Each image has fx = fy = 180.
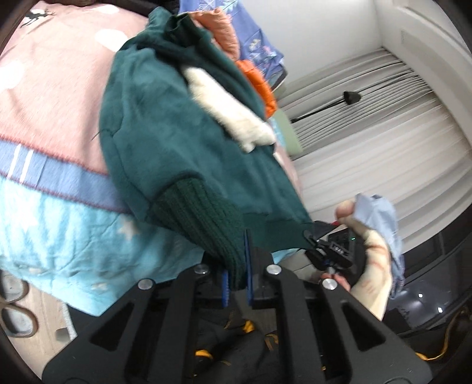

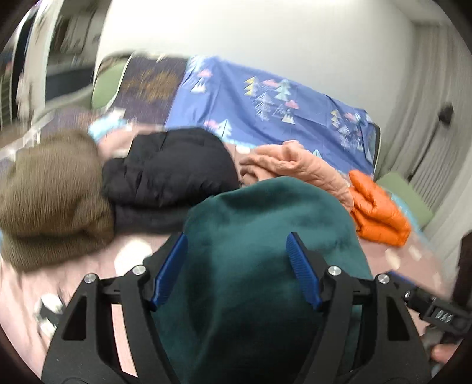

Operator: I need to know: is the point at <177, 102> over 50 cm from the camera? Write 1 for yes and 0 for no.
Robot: 1
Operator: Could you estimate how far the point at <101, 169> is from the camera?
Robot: 23.4 cm
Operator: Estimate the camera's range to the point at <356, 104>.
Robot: 113.1 cm
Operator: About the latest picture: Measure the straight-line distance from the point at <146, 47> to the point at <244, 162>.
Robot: 126.5 cm
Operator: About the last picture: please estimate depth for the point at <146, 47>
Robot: 92.6 cm
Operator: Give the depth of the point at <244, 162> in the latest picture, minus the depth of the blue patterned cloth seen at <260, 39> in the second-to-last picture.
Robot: -56.2 cm
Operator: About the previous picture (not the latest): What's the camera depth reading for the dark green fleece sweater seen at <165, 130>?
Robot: 17.4 cm
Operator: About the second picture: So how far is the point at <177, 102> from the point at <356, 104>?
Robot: 135.9 cm
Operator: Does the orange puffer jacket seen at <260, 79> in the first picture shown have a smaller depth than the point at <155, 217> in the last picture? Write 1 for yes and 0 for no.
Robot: 0
